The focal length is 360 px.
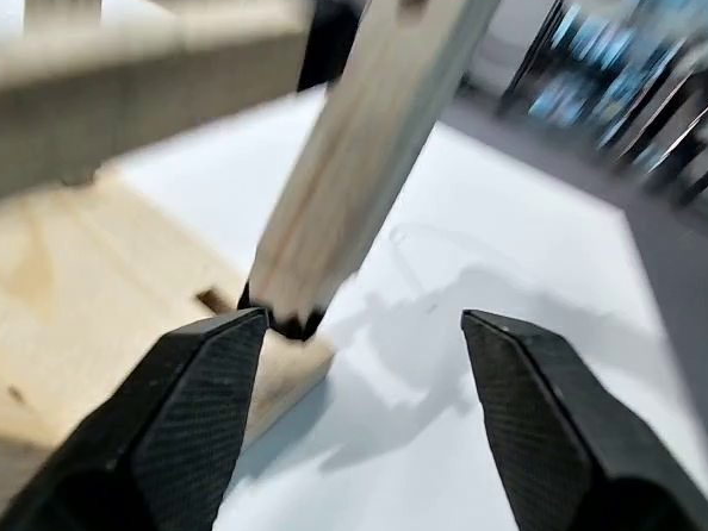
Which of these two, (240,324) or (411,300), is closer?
(240,324)

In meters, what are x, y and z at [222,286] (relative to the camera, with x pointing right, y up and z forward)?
(-0.067, -0.011, 0.183)

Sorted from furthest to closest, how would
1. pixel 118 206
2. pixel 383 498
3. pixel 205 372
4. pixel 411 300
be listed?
pixel 411 300 > pixel 118 206 > pixel 383 498 > pixel 205 372

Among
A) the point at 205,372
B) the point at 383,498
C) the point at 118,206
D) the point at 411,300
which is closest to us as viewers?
the point at 205,372

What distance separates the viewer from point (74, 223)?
0.18 meters

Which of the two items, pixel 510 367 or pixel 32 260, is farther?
pixel 32 260

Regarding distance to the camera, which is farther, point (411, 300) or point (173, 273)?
point (411, 300)

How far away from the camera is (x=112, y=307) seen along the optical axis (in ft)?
0.51

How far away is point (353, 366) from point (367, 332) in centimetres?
2.8

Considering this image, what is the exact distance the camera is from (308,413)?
169 millimetres

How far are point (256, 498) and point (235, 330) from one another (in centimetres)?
9.4

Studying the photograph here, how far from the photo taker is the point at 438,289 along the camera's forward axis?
0.28 metres

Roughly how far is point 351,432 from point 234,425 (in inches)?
4.09

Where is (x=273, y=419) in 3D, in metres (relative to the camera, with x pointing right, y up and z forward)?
(-0.036, -0.070, 0.158)

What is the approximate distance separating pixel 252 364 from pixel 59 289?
0.388 ft

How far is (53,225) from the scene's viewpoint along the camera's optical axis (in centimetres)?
18.0

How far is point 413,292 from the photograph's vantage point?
0.868 feet

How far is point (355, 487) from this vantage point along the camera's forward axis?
0.490 feet

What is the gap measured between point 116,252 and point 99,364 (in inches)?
2.53

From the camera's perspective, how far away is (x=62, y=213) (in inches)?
7.37

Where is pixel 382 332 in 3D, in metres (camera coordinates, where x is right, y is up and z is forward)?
(0.018, -0.043, 0.224)

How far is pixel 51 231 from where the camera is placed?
177mm

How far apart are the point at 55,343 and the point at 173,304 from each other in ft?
0.14
